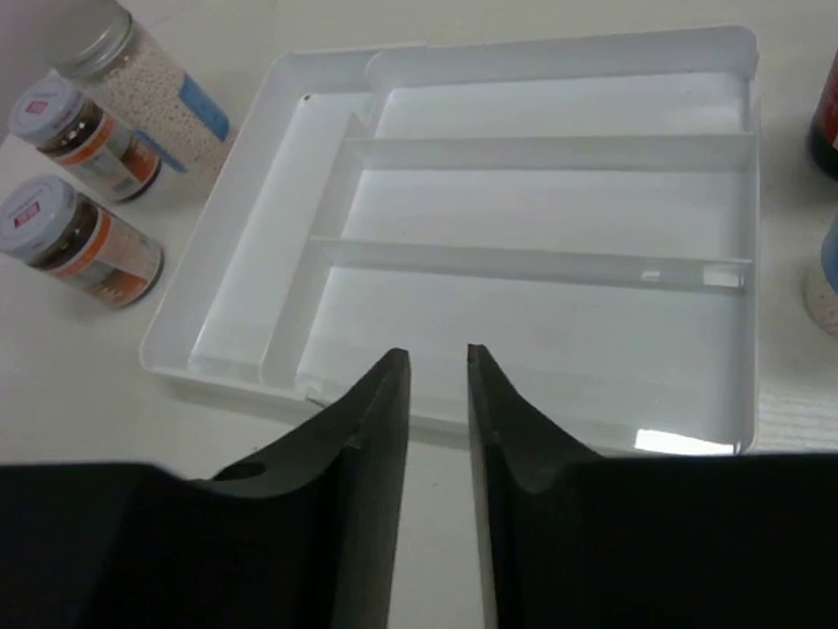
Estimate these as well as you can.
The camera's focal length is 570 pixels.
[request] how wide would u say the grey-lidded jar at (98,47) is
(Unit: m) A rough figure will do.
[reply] Approximately 0.05 meters
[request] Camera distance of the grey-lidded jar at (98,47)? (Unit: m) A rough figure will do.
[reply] Approximately 0.34 meters
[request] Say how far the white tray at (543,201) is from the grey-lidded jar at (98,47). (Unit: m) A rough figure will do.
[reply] Approximately 0.29 meters
